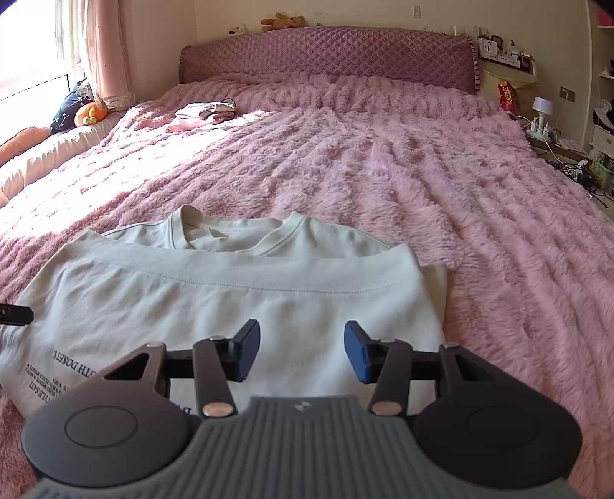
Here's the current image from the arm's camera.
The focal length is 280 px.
Which is the more faraway one, the point at (259, 250) or the point at (166, 189)?
Answer: the point at (166, 189)
Compute the depth difference, the point at (192, 35) minus the point at (386, 30). (in millimetres) No need to be exact.
Answer: 362 mm
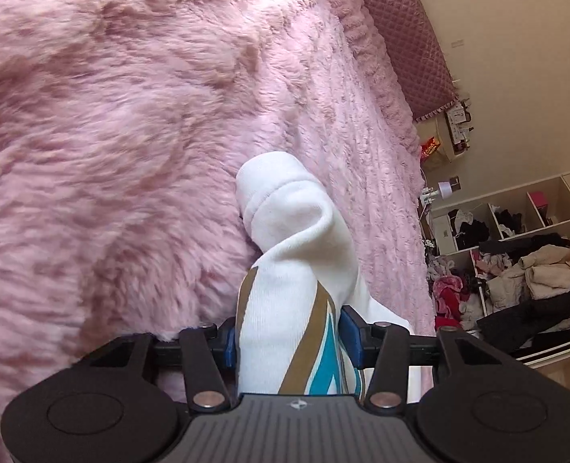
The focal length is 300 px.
Which is the more faraway one, the point at (306, 4) or the point at (454, 214)?
Answer: the point at (454, 214)
Compute the depth difference, the point at (337, 63) minus the point at (377, 211). (in millimetres) No need to be exact.
Answer: 147 mm
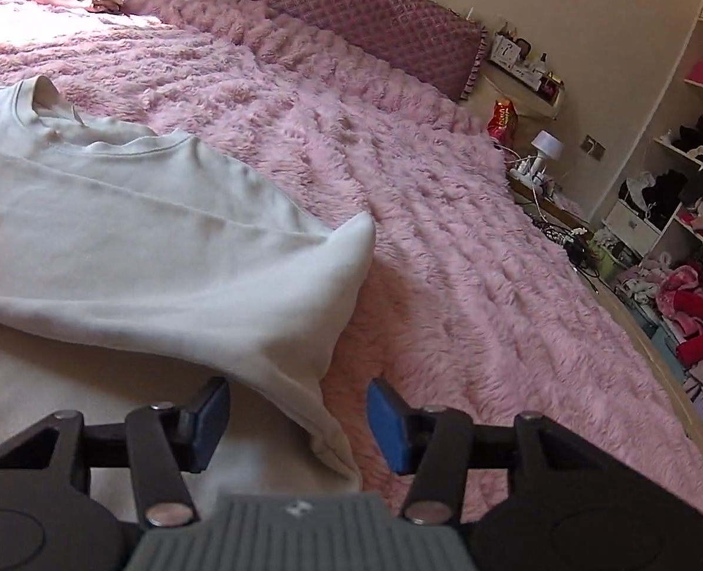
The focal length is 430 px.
Which is the more faraway one, the point at (14, 323) or the point at (402, 240)?
Answer: the point at (402, 240)
Compute the depth difference, the point at (670, 194) minus the point at (272, 26). (in millimetres) No need to be exact.
Answer: 715 mm
